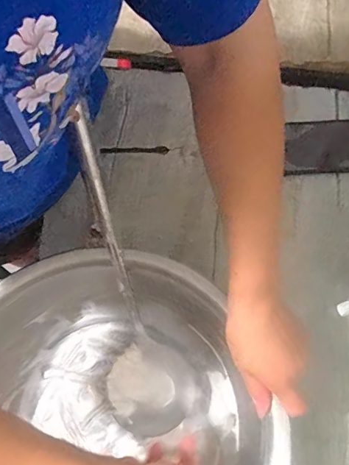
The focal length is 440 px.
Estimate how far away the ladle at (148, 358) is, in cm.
46.7
